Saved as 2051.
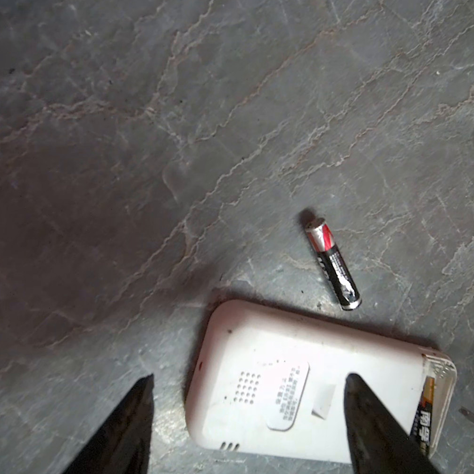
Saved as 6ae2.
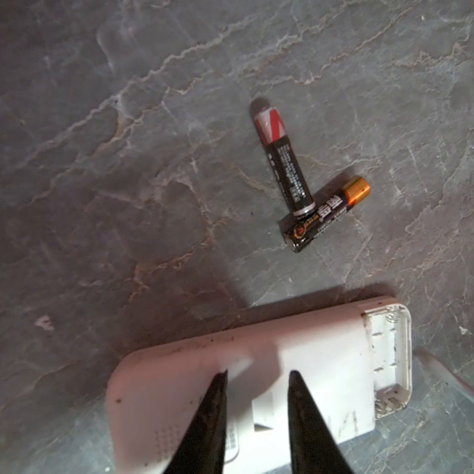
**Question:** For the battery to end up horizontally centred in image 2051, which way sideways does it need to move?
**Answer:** left

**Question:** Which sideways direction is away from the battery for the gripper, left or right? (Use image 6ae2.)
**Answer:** left

